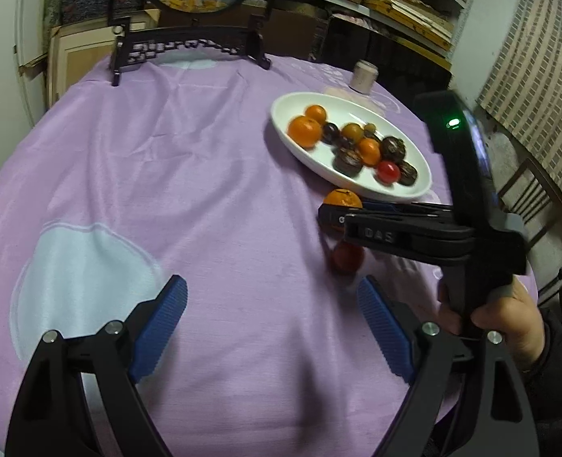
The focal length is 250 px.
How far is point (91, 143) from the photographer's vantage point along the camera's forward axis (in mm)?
228

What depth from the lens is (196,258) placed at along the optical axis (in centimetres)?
18.3

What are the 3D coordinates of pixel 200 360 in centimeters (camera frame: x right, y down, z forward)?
(-5.0, 8.6, 13.9)

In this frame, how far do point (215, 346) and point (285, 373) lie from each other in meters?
0.050

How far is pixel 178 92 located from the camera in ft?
1.140

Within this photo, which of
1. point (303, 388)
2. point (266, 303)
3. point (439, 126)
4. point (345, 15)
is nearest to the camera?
point (439, 126)

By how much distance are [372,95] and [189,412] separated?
769 mm

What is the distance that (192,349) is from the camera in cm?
14.2

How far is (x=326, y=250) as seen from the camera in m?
0.225

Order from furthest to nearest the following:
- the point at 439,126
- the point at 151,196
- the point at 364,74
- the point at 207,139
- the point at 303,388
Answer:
the point at 364,74, the point at 207,139, the point at 151,196, the point at 303,388, the point at 439,126

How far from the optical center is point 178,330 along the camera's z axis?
0.481 ft

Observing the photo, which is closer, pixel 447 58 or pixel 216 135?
pixel 216 135

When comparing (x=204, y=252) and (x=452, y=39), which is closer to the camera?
(x=204, y=252)

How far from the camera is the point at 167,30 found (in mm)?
369

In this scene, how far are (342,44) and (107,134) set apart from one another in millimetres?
1258

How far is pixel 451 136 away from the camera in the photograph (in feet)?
0.353

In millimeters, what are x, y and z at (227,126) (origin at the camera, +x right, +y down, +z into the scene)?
(-70, -135, 307)

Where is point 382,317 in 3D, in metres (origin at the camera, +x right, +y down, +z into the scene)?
(0.041, 0.036, 0.090)

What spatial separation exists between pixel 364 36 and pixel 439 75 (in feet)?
2.090

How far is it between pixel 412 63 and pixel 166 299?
1.669m

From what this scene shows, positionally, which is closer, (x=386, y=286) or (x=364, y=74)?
(x=386, y=286)

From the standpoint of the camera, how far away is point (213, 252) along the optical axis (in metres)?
0.191

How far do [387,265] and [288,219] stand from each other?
0.113 m
